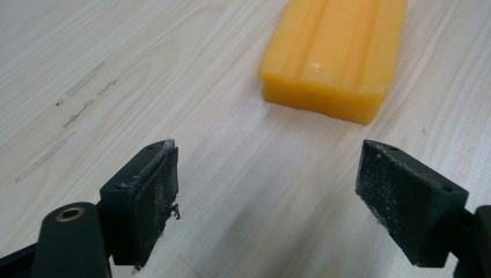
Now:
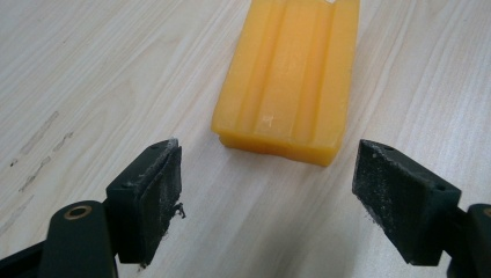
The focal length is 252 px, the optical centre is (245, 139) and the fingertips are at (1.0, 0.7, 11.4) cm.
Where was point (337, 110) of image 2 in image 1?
[386, 62]
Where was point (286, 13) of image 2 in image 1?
out of view
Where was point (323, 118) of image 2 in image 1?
[372, 68]
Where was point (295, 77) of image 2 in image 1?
[344, 32]
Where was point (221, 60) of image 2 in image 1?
[266, 27]
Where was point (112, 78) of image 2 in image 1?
[158, 36]
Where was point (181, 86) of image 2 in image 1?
[224, 46]
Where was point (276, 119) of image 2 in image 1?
[323, 67]
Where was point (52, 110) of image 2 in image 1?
[99, 61]
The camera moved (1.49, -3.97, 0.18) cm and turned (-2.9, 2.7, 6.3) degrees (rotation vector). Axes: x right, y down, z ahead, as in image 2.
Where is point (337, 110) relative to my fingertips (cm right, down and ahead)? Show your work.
Match in image 1: (386, 62)
Lens distortion: small
With the camera's turn undone = (386, 62) rotated by (2.9, -2.7, -6.3) degrees = (363, 36)
Disparity in y = 36 - 110 = -74 px
Pixels from centre = 36 - 139 = -103 px
Depth = (focal length × move down - pixels from centre × move ahead) / disparity = (252 × (-3.97) - (-103) × 0.18) / (-74) = (-1000.44 - (-18.54)) / (-74) = -981.9 / (-74) = 13.3 cm
Right of the camera = (x - centre x) × depth / focal length = (337 - 245) × 13.3 / 252 = 4.9 cm
Down from the camera = (y - centre y) × depth / focal length = (110 - 139) × 13.3 / 252 = -1.5 cm
From the fingertips = (right, down, depth) - fingertips = (4.9, -1.5, 13.3) - (1.0, 0.7, 11.4) = (3.9, -2.2, 1.9) cm
Between the fingers? no
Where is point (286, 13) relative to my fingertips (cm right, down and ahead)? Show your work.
Match in image 1: out of view, so can't triangulate
Depth by eye ≈ 16.0 cm
Right of the camera = (x - centre x) × depth / focal length = (286 - 245) × 16.0 / 252 = 2.6 cm
Down from the camera = (y - centre y) × depth / focal length = (13 - 139) × 16.0 / 252 = -8.0 cm
From the fingertips = (right, down, depth) - fingertips = (2.6, -8.0, 16.0) - (1.0, 0.7, 11.4) = (1.6, -8.7, 4.6) cm
Between the fingers? no
